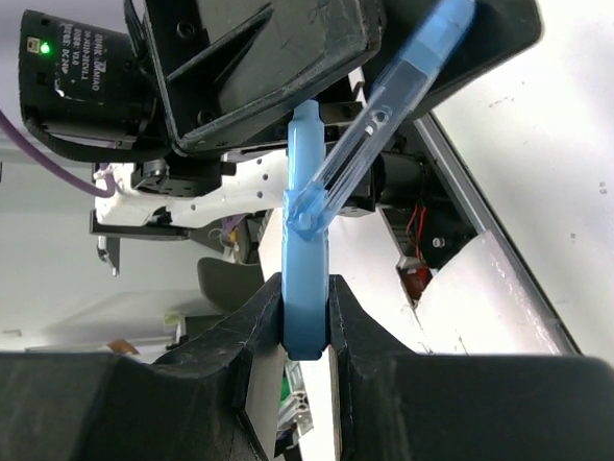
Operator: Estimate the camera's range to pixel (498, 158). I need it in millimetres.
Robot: ~365 millimetres
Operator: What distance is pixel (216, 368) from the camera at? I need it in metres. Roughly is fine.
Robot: ~0.07 metres
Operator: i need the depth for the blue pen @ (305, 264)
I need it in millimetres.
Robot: ~115 millimetres
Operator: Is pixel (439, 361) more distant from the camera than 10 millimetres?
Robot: Yep
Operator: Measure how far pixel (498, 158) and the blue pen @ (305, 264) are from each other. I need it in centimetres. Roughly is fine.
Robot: ~31 centimetres
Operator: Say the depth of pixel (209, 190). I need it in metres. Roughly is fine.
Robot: ~0.31 metres
